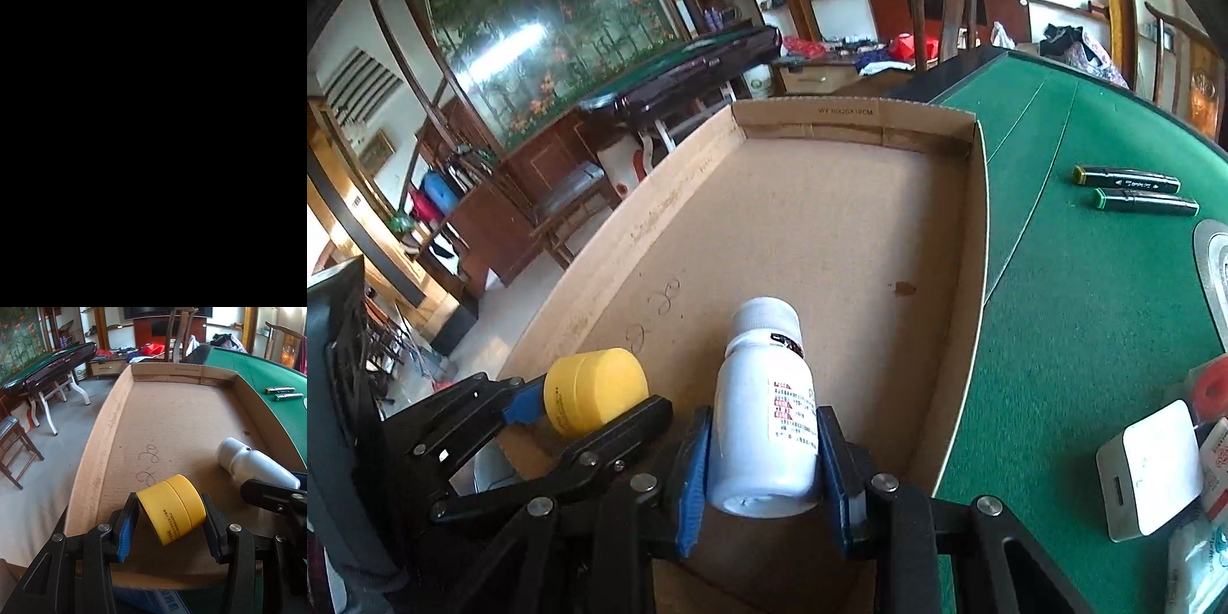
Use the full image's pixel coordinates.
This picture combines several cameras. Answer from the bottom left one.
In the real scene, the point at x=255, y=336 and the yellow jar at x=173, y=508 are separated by 237.2 cm, point to point.
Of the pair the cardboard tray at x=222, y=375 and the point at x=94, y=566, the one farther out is the cardboard tray at x=222, y=375.
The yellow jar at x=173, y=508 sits 8.8 cm from the camera.
